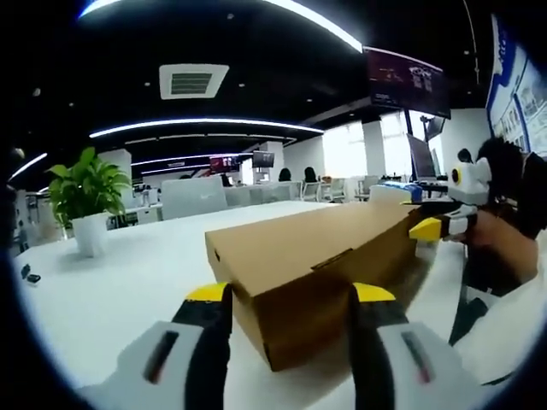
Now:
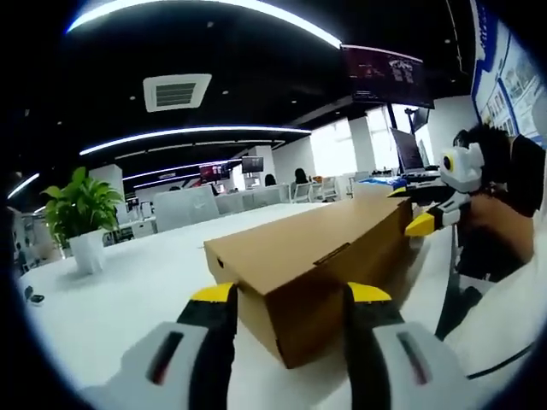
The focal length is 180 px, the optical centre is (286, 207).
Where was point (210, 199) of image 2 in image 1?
[219, 190]
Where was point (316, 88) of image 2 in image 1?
[332, 88]
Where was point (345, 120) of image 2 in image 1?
[359, 122]
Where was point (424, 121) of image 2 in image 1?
[438, 130]
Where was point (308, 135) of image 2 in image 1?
[321, 134]
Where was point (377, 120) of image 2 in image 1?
[391, 125]
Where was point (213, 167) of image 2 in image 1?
[223, 159]
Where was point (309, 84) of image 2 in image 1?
[326, 83]
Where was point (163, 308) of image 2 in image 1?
[162, 299]
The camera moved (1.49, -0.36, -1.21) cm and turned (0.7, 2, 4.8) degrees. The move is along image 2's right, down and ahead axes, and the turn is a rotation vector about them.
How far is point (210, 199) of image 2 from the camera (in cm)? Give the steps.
Same point in image 1: (219, 190)
Lens distortion: small
Without the rotation = (219, 190) rotated by (-0.7, -2, -4.8) degrees = (211, 198)
Parallax in x = 211 - 210 = 1 px, too small to triangulate
Depth by eye ≈ 119.8 cm
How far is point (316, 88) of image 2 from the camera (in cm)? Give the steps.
Same point in image 1: (332, 88)
Lens distortion: too large to triangulate
Depth by eye ≈ 307.9 cm
